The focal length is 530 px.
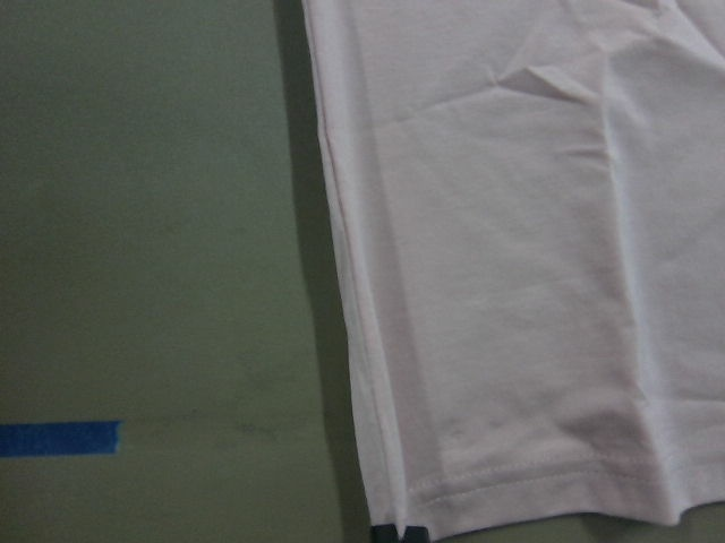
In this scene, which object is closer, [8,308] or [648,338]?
[8,308]

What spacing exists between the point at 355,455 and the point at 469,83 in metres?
0.14

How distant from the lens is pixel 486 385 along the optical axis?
0.19 meters

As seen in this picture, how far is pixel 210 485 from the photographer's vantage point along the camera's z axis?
0.583 ft

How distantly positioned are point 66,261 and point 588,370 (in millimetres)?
189

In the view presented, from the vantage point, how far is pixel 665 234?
204 mm

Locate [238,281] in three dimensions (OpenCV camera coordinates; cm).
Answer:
(-4.3, 0.2, 18.4)

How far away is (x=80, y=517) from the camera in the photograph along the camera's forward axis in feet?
0.56

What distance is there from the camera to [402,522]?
0.18 meters

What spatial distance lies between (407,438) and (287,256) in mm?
76

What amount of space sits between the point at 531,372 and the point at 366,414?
0.206 feet

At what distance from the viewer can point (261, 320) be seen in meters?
0.18

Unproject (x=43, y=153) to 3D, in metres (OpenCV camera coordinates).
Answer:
(-0.110, -0.042, 0.180)

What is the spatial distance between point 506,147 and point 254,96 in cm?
9.4

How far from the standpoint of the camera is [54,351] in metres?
0.18

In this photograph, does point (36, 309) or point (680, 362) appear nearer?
point (36, 309)

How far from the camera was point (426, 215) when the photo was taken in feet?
0.64

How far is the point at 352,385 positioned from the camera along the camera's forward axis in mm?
183

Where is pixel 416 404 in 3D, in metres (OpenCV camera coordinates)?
(0.019, 0.045, 0.184)

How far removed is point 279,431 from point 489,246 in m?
0.10
